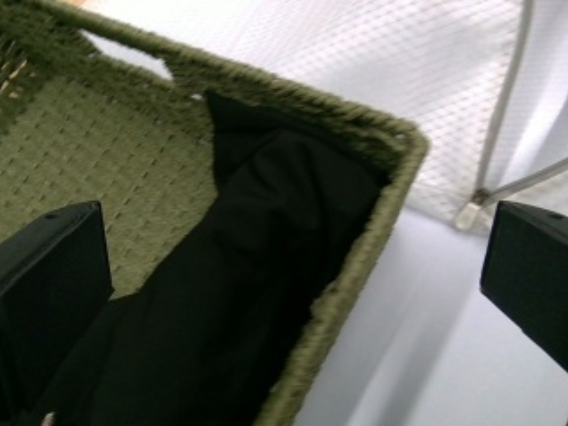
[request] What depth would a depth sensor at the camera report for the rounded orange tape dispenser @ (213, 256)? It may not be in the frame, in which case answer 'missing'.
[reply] missing
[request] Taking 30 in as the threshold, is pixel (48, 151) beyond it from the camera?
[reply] No
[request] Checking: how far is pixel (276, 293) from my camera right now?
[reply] Around 7.2 in
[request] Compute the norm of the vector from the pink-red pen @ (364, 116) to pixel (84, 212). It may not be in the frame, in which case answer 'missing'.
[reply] missing
